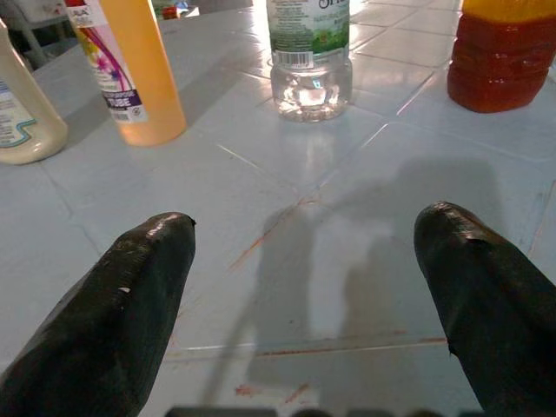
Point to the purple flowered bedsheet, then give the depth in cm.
The camera can't see the purple flowered bedsheet from here.

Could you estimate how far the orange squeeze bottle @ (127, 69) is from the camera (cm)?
It's about 23.7 cm away.

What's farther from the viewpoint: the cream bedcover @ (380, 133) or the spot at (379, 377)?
There isn't a cream bedcover in this view.

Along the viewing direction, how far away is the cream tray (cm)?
This image doesn't seem to have a cream tray in it.

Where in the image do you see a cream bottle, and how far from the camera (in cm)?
(22, 112), 25.3 cm

